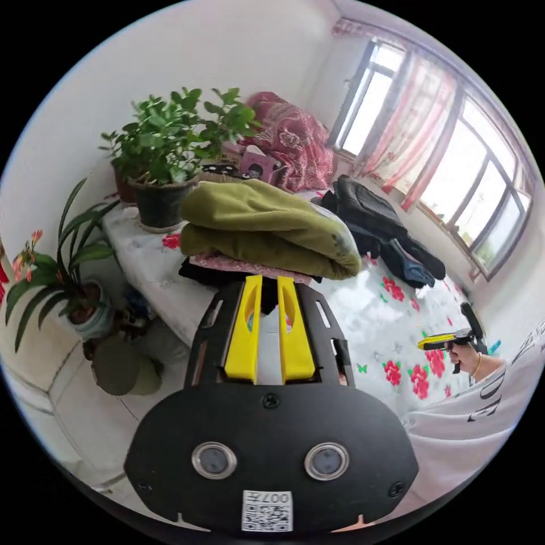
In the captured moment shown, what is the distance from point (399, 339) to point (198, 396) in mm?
566

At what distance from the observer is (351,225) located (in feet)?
2.042

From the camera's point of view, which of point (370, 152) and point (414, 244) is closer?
point (414, 244)

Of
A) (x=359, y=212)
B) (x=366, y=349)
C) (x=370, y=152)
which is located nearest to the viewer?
(x=366, y=349)

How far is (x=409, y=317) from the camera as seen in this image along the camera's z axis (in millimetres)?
476

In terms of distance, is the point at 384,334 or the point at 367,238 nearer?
the point at 384,334

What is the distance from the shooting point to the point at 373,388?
26.8cm

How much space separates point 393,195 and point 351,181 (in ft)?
4.282

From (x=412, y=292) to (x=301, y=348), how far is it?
2.815 ft

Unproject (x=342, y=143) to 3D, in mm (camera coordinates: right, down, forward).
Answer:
(832, -1667, 1481)

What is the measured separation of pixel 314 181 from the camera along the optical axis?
119.9 cm

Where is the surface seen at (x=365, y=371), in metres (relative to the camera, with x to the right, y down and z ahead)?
(0.210, 0.220, 0.298)

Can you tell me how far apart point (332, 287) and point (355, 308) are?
93mm

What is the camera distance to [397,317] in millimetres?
457

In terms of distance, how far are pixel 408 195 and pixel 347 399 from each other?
6.906 feet

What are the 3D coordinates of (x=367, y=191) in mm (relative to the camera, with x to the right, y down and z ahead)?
(437, -409, 626)

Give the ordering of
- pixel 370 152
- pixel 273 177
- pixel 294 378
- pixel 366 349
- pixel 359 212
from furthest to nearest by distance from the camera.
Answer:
pixel 370 152
pixel 273 177
pixel 359 212
pixel 366 349
pixel 294 378

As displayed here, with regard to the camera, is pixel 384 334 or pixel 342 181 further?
pixel 342 181

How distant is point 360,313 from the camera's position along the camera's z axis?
424 millimetres

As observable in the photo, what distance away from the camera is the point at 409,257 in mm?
639

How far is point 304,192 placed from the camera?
3.601ft

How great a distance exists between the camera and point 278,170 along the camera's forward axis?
82.8 cm

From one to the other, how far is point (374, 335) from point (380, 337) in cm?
2.4
